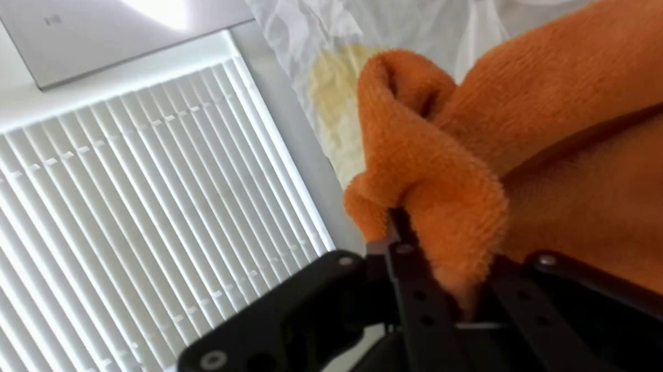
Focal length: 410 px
Can the camera see the throw right now? Reply YES or NO.
YES
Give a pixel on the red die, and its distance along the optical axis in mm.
no red die in this image
